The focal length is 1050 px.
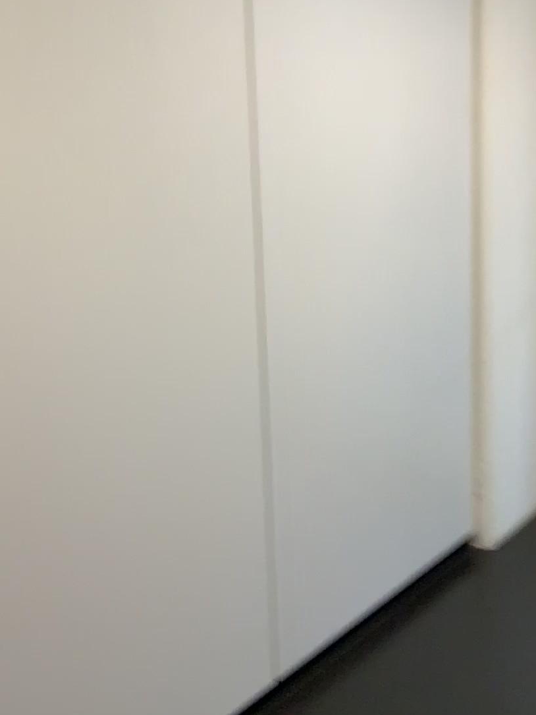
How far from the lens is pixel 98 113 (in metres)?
2.09

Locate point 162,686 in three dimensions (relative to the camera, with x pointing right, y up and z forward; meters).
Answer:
(-0.24, -0.76, 2.53)

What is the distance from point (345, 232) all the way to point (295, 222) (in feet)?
0.72

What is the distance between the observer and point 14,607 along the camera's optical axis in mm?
2097

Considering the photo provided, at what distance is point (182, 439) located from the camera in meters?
2.44

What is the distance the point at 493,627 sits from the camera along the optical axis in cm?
312

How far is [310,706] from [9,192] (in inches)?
62.3

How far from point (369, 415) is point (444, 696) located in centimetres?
77

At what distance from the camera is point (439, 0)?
3131 millimetres

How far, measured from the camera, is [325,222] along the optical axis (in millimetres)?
2770

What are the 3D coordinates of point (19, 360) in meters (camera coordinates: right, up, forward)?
(-0.47, 0.00, 2.02)

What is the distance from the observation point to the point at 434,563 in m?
3.38

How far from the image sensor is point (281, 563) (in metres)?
2.82

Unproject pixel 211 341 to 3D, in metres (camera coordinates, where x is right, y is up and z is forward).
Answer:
(-0.13, 0.04, 2.48)

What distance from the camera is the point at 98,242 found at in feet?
7.03
